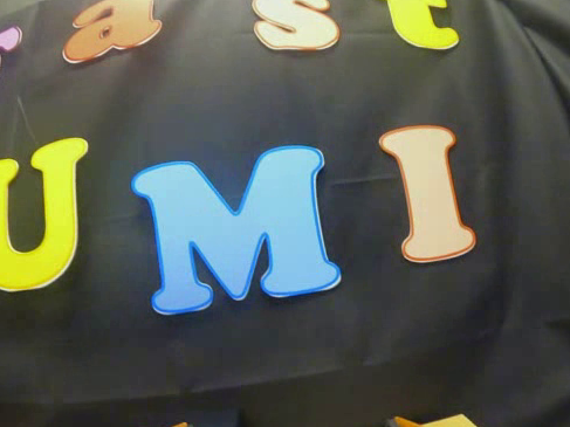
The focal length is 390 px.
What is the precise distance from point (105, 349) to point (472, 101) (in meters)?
0.934

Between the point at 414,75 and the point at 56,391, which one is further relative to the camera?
the point at 414,75

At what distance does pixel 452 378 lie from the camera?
0.630 metres

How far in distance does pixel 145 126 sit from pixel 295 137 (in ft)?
0.931

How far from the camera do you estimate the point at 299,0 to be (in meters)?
0.741

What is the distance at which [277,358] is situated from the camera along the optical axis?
62.2cm

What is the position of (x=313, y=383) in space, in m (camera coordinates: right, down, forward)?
(0.053, 0.349, 0.618)

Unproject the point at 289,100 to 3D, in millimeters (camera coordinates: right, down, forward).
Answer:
(9, -250, 694)

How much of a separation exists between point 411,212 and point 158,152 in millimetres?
482

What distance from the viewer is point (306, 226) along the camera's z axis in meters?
0.661

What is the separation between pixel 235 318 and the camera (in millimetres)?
629

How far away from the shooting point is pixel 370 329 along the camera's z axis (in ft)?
2.097

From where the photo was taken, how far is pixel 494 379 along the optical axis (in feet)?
2.016

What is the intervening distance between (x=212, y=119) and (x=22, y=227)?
0.446 metres

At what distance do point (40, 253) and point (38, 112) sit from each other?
0.347m

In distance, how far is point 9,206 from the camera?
0.620 metres

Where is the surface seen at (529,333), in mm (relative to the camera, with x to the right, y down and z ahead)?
(501, 254, 605)

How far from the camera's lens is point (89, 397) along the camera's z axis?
58.0 cm

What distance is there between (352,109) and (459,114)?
9.06 inches
